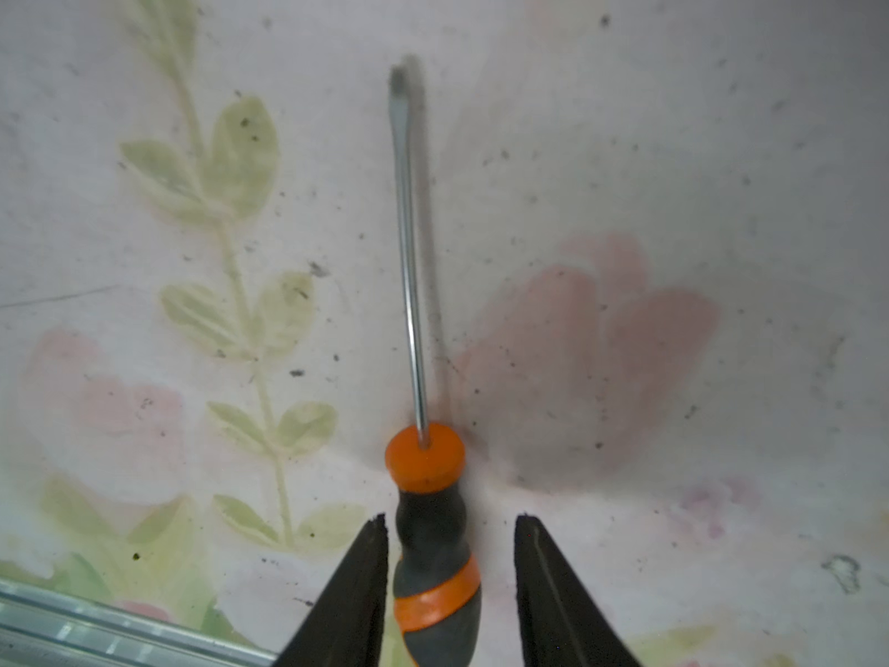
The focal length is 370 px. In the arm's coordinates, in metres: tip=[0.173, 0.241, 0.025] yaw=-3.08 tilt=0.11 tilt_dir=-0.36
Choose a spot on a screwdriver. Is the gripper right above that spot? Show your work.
Screwdriver: pixel (423, 457)
Where the gripper would land: (449, 539)
Offset right in the picture ≈ -0.007 m
Offset up in the picture ≈ 0.021 m
Picture right, in the arm's axes = (cos(yaw), sin(yaw)) = (cos(-3.08), sin(-3.08)) = (-0.998, -0.062)
Picture up, in the arm's axes = (-sin(yaw), cos(yaw)) = (0.062, -0.998)
Move = offset right × picture right + offset up × picture up = -0.007 × (-0.998, -0.062) + 0.021 × (0.062, -0.998) = (0.008, -0.021) m
New position = tip + move = (0.173, 0.241) + (0.008, -0.021) = (0.181, 0.220) m
Length of the move = √(0.008² + (-0.021)²) = 0.022 m
Lined up (within 0.02 m)? 0.022 ≥ 0.02, so no
